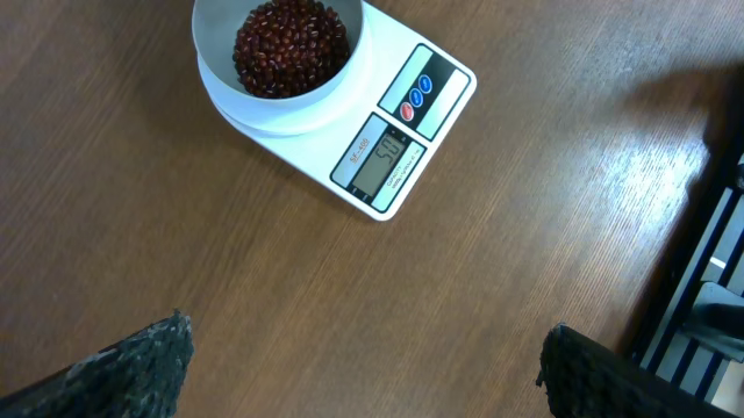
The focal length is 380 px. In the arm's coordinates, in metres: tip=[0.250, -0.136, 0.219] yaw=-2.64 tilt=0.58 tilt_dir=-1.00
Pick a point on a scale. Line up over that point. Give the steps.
Scale: at (360, 139)
Going straight down, the gripper lands at: (383, 282)
Error right in the picture ≈ -0.019 m
Error up in the picture ≈ 0.118 m
Picture right, in the arm's axes = (cos(yaw), sin(yaw)) = (cos(-2.64), sin(-2.64)) = (-0.877, -0.481)
Picture up, in the arm's axes = (-sin(yaw), cos(yaw)) = (0.481, -0.877)
Move = error right × picture right + error up × picture up = -0.019 × (-0.877, -0.481) + 0.118 × (0.481, -0.877) = (0.073, -0.094) m
New position = tip + move = (0.250, -0.136) + (0.073, -0.094) = (0.323, -0.230) m
Length of the move = √(0.073² + (-0.094)²) = 0.119 m
Lined up already (within 0.02 m)? 0.119 ≥ 0.02, so no
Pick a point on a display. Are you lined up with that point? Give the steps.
Display: at (386, 155)
Going straight down, the gripper lands at: (383, 282)
Error right in the picture ≈ 0.002 m
Error up in the picture ≈ 0.106 m
Picture right, in the arm's axes = (cos(yaw), sin(yaw)) = (cos(-2.64), sin(-2.64)) = (-0.877, -0.481)
Picture up, in the arm's axes = (-sin(yaw), cos(yaw)) = (0.481, -0.877)
Move = error right × picture right + error up × picture up = 0.002 × (-0.877, -0.481) + 0.106 × (0.481, -0.877) = (0.049, -0.094) m
New position = tip + move = (0.250, -0.136) + (0.049, -0.094) = (0.299, -0.230) m
Length of the move = √(0.049² + (-0.094)²) = 0.106 m
Lined up (within 0.02 m)? 0.106 ≥ 0.02, so no
